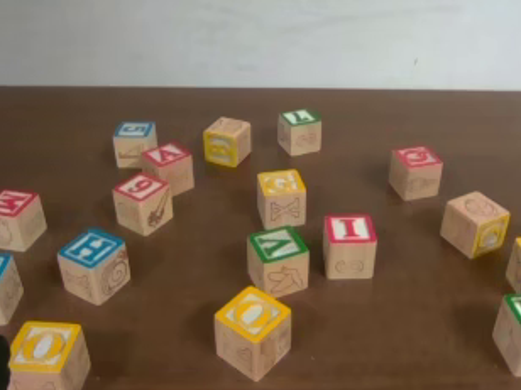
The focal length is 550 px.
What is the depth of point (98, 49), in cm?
61.0
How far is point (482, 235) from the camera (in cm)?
36.8
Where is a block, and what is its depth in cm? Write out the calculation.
Location: (252, 319)
Edge pixels: (225, 359), (280, 304)
Size in the image = sqrt((280 - 225)**2 + (359 - 304)**2) = 78 px
Real size ~ 4.2 cm
Depth = focal length * real size / size in the image = 550 * 4.2 / 78 = 29.6 cm
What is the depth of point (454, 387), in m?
0.289
